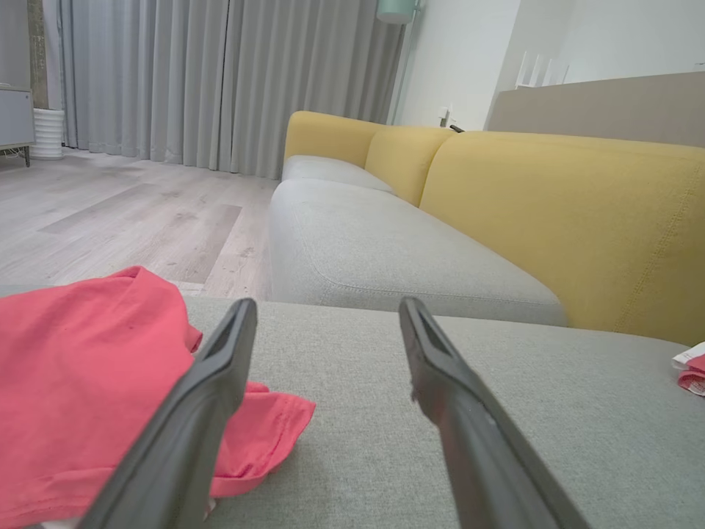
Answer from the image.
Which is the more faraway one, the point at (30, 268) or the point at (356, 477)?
the point at (30, 268)
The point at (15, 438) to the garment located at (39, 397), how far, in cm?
2.3 centimetres
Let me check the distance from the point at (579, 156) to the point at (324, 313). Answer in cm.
80.0 centimetres
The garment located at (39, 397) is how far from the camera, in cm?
18.1 centimetres
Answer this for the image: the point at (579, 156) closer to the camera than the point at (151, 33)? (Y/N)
Y
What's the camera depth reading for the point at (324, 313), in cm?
42.4 centimetres
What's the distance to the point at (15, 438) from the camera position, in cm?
16.5 centimetres
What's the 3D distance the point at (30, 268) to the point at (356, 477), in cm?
134.3 centimetres
